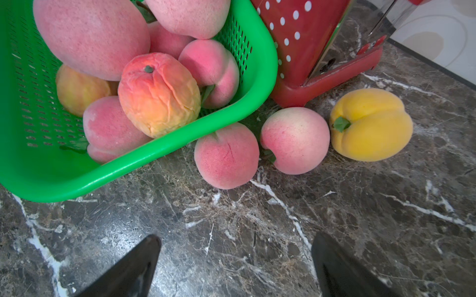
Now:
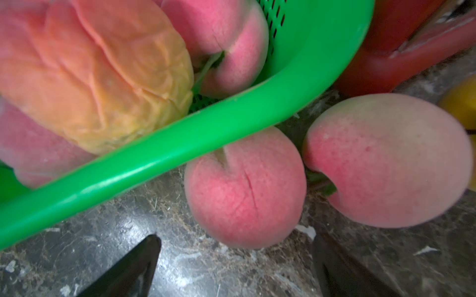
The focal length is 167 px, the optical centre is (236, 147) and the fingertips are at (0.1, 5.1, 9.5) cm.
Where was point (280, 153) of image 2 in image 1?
[244, 135]
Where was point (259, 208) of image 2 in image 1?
[234, 157]
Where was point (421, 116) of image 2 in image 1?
[303, 117]
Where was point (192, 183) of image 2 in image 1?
[201, 150]
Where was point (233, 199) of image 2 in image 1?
[222, 153]
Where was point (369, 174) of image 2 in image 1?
[284, 144]
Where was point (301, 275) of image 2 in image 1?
[262, 213]
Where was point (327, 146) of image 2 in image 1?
[268, 133]
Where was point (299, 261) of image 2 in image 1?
[261, 205]
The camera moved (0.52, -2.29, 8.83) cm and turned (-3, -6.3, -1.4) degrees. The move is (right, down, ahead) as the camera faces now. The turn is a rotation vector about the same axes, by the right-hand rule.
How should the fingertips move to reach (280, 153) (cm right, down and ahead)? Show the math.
Same point in image 1: (244, 135)
Lens distortion: small, but non-square pixels can throw off triangulation
Estimated depth ≈ 8.0 cm
Right of the camera = (x - centre x) × depth / focal length = (280 - 236) × 8.0 / 167 = 2.1 cm
Down from the camera = (y - centre y) × depth / focal length = (153 - 147) × 8.0 / 167 = 0.3 cm
From the fingertips = (right, down, depth) - fingertips = (2.1, 0.3, 8.0) - (0.1, 5.1, 9.5) = (2.0, -4.8, -1.5) cm
Between the fingers? no
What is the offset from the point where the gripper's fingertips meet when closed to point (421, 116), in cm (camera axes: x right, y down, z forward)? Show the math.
Same point in image 1: (303, 117)
Lens distortion: small
Corrected for the turn = (303, 117) rotated by (3, 6.3, 1.4) degrees = (327, 108)
Parallax in x = 327 - 421 = -94 px
Pixels from centre = 327 - 236 = 91 px
Depth = (focal length × move right - pixels from centre × move ahead) / parallax = (167 × 0.52 - 91 × 8.83) / (-94) = (86.84 - 803.53) / (-94) = -716.69 / (-94) = 7.6 cm
Right of the camera = (x - centre x) × depth / focal length = (421 - 236) × 7.6 / 167 = 8.4 cm
Down from the camera = (y - centre y) × depth / focal length = (116 - 147) × 7.6 / 167 = -1.4 cm
From the fingertips = (right, down, depth) - fingertips = (8.4, -1.4, 7.6) - (0.1, 5.1, 9.5) = (8.3, -6.5, -1.9) cm
Between the fingers? no
